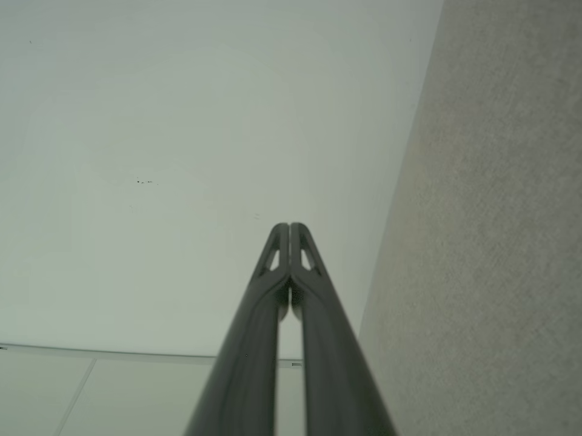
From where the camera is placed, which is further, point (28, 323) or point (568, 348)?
point (28, 323)

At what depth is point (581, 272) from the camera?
14.1cm

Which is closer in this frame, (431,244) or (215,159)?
(431,244)

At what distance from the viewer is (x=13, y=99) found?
0.55 metres

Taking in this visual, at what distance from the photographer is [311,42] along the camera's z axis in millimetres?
483

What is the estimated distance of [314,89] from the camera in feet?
1.73

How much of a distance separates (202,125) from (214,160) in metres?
0.08

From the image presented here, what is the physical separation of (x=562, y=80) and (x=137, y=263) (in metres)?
0.91

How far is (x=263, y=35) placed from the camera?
0.48 metres

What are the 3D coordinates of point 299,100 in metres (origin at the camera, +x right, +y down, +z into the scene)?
(0.015, -0.218, 0.542)

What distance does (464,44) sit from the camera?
246mm

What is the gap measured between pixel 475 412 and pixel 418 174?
0.23 meters

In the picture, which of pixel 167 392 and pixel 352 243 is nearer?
pixel 352 243

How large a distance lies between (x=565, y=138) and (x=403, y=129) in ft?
1.45

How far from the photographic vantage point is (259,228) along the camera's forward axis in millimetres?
734

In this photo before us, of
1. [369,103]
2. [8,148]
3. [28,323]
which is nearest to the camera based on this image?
[369,103]

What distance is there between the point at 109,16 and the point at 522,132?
601mm

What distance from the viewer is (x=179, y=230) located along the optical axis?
74.5 cm

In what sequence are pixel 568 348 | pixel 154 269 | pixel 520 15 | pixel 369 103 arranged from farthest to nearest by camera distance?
pixel 154 269
pixel 369 103
pixel 520 15
pixel 568 348

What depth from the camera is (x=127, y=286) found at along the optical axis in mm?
884

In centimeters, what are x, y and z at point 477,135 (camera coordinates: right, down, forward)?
(14.3, -6.4, 22.5)

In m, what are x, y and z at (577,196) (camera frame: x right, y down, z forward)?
(0.143, -0.011, 0.143)

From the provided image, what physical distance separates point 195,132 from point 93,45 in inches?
8.75
